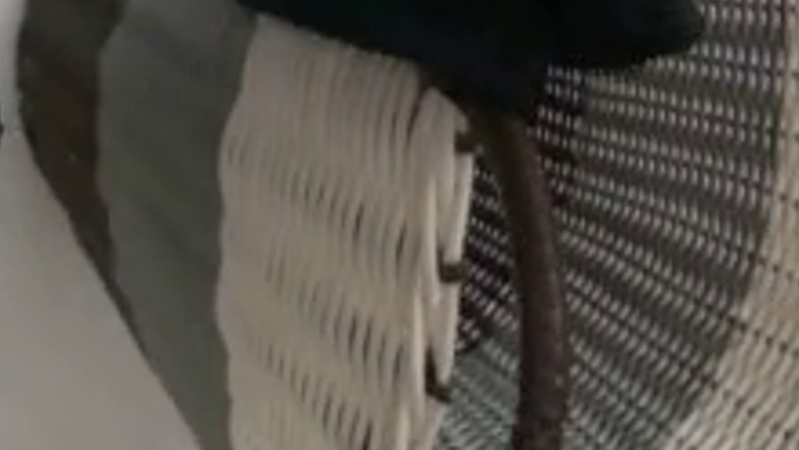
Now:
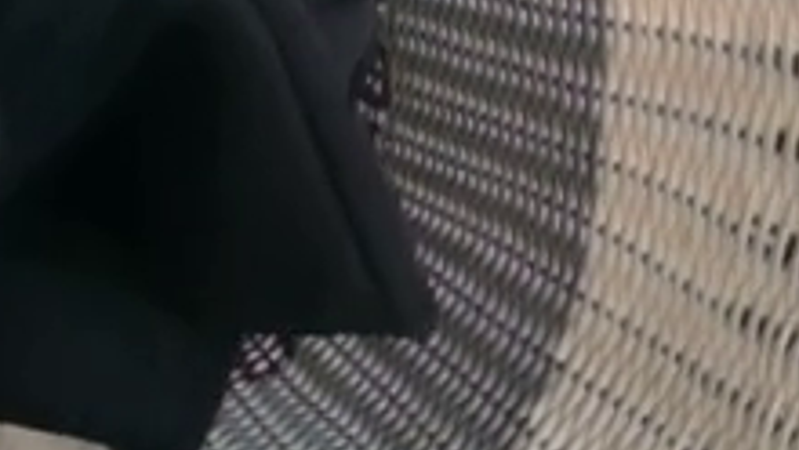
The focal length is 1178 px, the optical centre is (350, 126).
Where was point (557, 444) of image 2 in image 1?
[740, 392]
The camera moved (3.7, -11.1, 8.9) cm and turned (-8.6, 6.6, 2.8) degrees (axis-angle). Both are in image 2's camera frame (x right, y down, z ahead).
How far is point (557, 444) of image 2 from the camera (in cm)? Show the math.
In image 1: (740, 392)
Lens distortion: small
With the camera's turn undone = (740, 392) rotated by (8.6, -6.6, -2.8) degrees = (595, 191)
Disparity in y = 191 - 444 = -253 px
Pixels from centre = 191 - 126 = 65 px
Depth = (focal length × move down - pixels from centre × move ahead) / disparity = (1178 × (-11.1) - 65 × 8.9) / (-253) = (-13075.8 - 578.5) / (-253) = -13654.3 / (-253) = 54.0 cm
